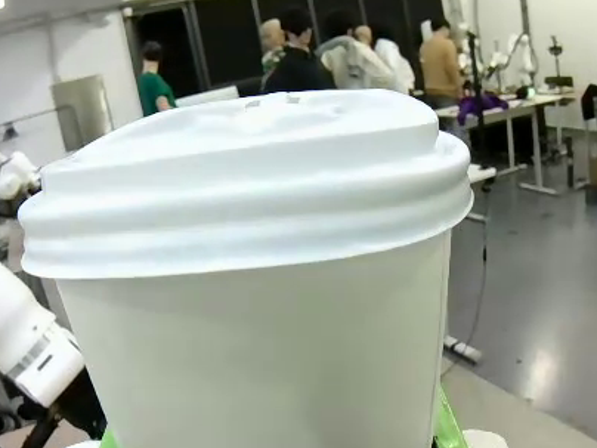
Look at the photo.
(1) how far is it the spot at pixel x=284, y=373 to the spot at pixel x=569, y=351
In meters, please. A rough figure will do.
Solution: 2.61
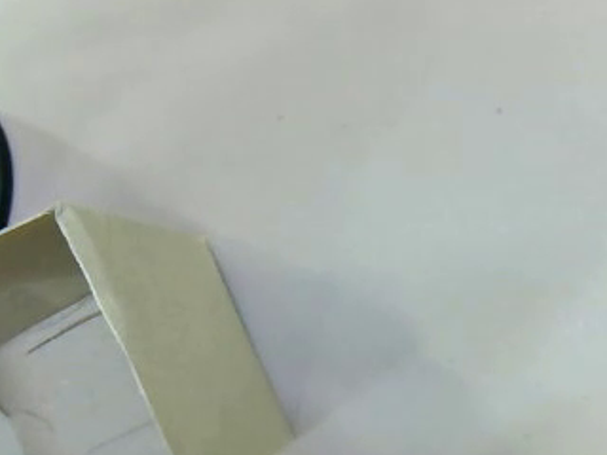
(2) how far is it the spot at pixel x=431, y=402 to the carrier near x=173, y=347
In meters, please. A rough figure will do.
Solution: 0.10
